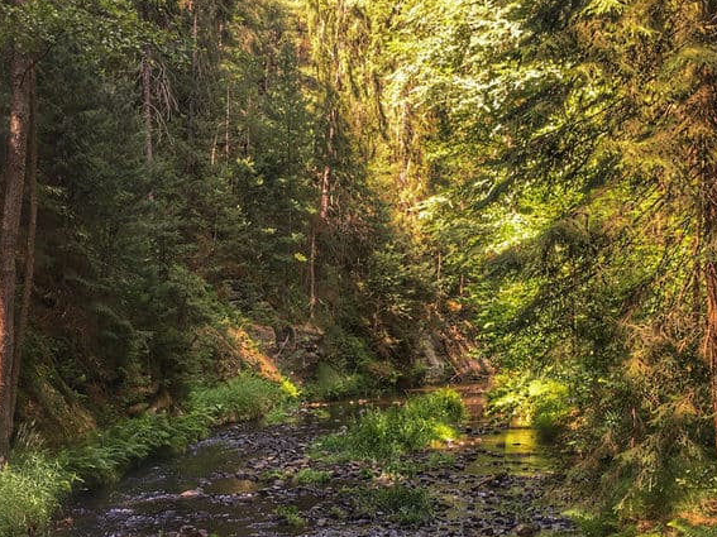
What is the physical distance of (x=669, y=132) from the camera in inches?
320

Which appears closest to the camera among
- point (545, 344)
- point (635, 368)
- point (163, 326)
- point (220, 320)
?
point (635, 368)

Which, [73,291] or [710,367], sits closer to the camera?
[710,367]

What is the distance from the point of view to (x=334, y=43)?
82.9 ft

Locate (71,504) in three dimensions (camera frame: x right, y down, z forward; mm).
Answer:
(-5329, 4389, 12104)

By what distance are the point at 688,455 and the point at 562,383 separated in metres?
5.64

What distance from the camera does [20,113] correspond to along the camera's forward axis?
38.9ft

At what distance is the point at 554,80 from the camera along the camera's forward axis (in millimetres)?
11828

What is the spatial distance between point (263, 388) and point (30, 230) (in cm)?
1456

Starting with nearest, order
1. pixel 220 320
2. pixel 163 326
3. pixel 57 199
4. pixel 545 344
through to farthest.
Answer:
pixel 545 344
pixel 57 199
pixel 163 326
pixel 220 320

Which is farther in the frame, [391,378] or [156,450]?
[391,378]

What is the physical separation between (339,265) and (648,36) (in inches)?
993

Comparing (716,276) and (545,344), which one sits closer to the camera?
(716,276)

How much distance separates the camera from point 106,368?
18.1m

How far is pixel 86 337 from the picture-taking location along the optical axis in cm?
1761

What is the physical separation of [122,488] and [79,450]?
1498 millimetres

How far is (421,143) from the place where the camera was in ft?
64.9

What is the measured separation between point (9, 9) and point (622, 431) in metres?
10.9

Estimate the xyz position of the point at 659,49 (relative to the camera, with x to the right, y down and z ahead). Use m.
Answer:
(3.81, -2.78, 8.90)

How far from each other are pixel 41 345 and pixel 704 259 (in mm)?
14406

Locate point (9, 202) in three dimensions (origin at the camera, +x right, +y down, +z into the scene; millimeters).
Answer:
(-6287, -1185, 11794)

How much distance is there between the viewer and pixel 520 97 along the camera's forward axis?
44.0ft

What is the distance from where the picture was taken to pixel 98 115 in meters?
15.5
